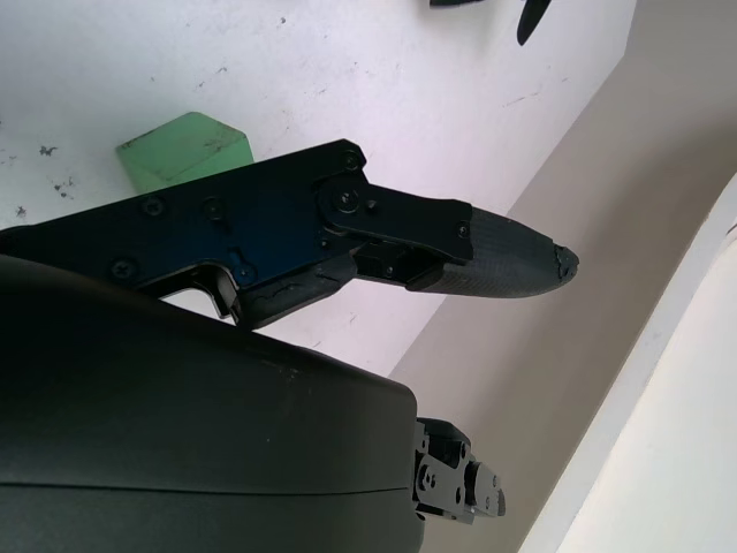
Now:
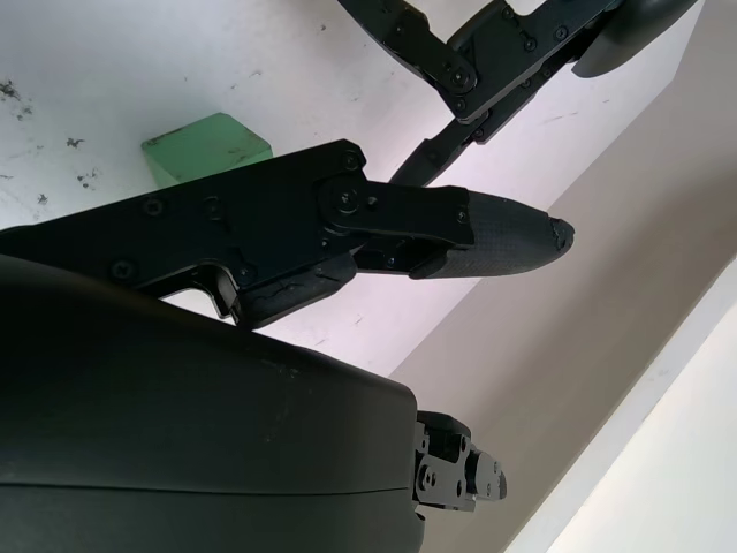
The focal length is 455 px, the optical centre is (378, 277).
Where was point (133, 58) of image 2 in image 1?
[98, 60]
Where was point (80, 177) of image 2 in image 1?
[57, 187]
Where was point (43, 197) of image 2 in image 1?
[21, 210]
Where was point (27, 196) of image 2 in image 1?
[4, 209]
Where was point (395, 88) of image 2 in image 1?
[360, 77]
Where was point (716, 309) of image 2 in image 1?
[698, 268]
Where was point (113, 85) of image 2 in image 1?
[81, 89]
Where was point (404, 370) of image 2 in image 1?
[404, 367]
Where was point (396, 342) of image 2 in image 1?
[392, 339]
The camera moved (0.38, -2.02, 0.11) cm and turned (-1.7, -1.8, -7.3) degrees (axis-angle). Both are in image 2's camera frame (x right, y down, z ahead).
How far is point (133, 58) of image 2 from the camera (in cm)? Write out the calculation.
Same point in image 1: (98, 60)
Lens distortion: small
Corrected for the turn = (98, 60) rotated by (1.7, 1.8, 7.3) degrees = (143, 14)
Shift in y = 14 - 58 = -44 px
Pixels from centre = 14 - 277 = -263 px
Depth = (focal length · move down - pixels from centre · move ahead) / shift = (455 · (-2.02) - (-263) · 0.11) / (-44) = (-919.1 - (-28.93)) / (-44) = -890.17 / (-44) = 20.2 cm
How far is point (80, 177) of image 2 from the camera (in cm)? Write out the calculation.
Same point in image 1: (57, 187)
Lens distortion: small
Corrected for the turn = (57, 187) rotated by (1.7, 1.8, 7.3) degrees = (90, 136)
Shift in y = 136 - 177 = -41 px
Pixels from centre = 136 - 277 = -141 px
Depth = (focal length · move down - pixels from centre · move ahead) / shift = (455 · (-2.02) - (-141) · 0.11) / (-41) = (-919.1 - (-15.51)) / (-41) = -903.59 / (-41) = 22.0 cm
